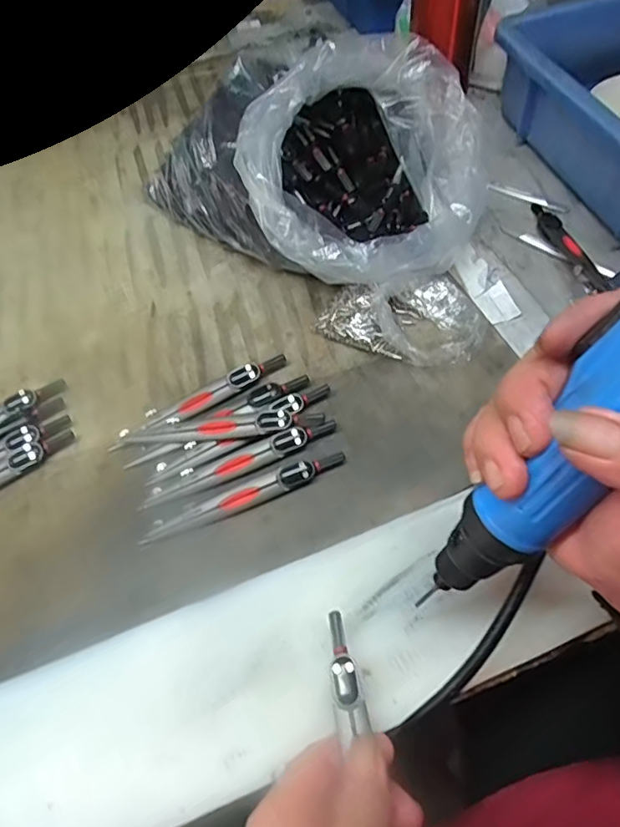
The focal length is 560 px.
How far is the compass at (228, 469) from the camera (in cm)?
35.3
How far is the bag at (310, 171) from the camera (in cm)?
43.8
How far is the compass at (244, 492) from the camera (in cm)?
34.2
